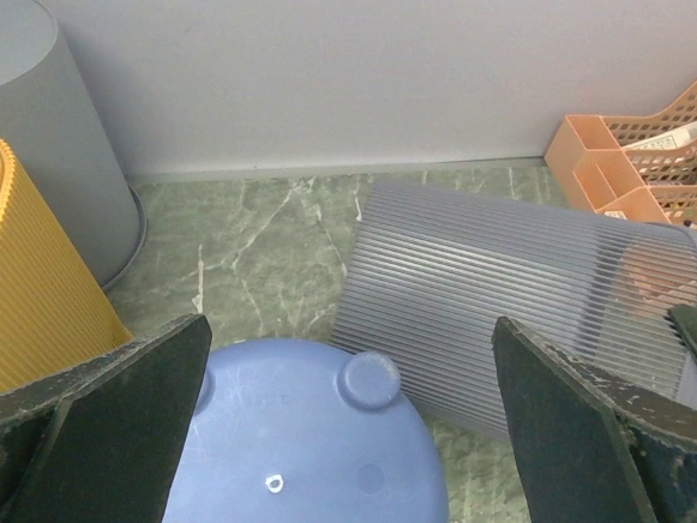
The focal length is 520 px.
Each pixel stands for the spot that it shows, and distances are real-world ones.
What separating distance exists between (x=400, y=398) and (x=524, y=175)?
64.1cm

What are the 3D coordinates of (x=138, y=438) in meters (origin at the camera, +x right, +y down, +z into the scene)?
(-0.043, 0.036, 0.107)

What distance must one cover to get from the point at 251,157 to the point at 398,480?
0.60 m

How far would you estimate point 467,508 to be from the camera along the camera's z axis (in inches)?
20.62

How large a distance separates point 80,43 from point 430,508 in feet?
2.02

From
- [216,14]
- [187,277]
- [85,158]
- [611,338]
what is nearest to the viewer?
[611,338]

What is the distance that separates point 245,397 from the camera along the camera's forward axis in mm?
294

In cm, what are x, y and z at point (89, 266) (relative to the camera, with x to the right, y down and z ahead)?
(-29.5, 0.6, 60.0)

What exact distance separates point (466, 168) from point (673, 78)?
0.35 metres

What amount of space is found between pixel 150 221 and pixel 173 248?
0.06 metres

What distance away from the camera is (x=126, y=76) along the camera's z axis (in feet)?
2.11

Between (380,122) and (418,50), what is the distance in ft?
0.40

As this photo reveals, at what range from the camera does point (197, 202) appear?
0.73 meters

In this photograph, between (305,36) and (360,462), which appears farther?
(305,36)

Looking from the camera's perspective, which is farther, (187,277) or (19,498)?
(187,277)

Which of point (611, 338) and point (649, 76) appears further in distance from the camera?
point (649, 76)

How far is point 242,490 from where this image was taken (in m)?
0.27

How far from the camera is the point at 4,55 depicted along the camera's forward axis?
0.45m

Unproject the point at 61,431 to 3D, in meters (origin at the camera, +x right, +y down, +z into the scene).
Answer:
(-0.044, 0.026, 0.081)

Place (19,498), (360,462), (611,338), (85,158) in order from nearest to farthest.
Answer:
(19,498)
(360,462)
(611,338)
(85,158)

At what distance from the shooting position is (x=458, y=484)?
538 millimetres

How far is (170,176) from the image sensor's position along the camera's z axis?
0.76m

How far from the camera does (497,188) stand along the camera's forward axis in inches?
32.27
